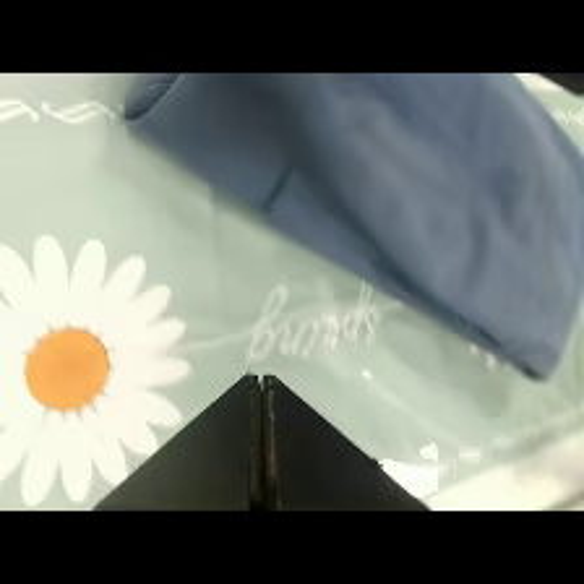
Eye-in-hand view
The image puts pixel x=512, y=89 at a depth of 43.8cm.
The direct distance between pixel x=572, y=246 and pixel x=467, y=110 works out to 15.4cm.
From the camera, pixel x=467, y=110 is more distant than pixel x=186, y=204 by 10.3cm.
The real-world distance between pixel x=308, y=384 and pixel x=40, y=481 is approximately 15.2cm.
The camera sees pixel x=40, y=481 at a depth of 28.2cm.
